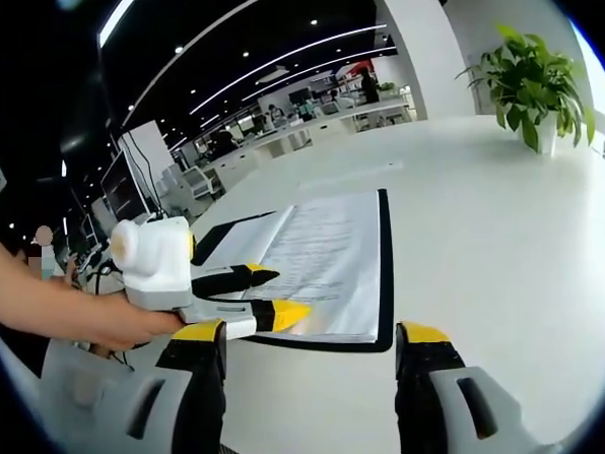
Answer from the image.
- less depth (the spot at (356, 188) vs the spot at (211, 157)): the spot at (356, 188)
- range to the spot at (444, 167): 39.2cm
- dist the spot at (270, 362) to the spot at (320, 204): 30.7cm
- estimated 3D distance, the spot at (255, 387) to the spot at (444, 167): 52.2cm
